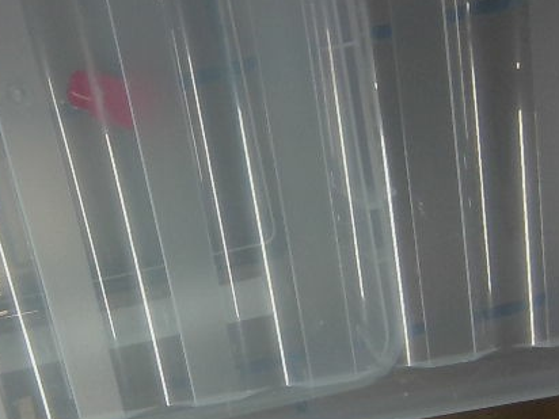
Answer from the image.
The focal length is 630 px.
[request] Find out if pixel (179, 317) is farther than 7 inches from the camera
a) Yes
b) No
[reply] a) Yes
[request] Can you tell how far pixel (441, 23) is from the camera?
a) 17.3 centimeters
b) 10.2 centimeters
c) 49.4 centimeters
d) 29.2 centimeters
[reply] d) 29.2 centimeters
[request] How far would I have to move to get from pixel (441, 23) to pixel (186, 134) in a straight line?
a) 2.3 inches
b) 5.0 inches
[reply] b) 5.0 inches
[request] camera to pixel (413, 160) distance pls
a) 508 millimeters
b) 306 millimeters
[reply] b) 306 millimeters
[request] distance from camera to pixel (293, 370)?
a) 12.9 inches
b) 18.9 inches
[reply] a) 12.9 inches
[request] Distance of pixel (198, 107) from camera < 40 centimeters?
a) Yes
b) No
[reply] a) Yes
